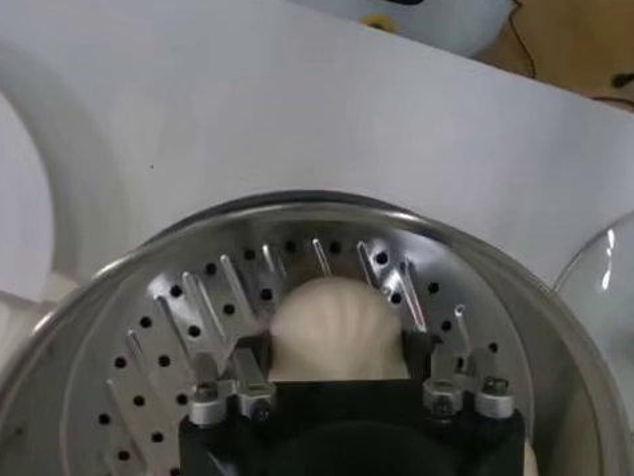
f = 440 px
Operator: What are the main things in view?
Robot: Bun, steamer pot, gripper, white plate, clear lid, table
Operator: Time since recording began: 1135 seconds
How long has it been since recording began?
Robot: 1135 seconds
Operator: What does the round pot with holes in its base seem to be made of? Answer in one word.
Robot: Metal
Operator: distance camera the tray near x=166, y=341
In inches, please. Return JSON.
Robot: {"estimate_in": 9.7}
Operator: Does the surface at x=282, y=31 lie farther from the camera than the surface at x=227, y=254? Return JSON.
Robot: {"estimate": true}
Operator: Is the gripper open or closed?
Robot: It is partly open, with its fingers apart on either side of a pale, rounded item.
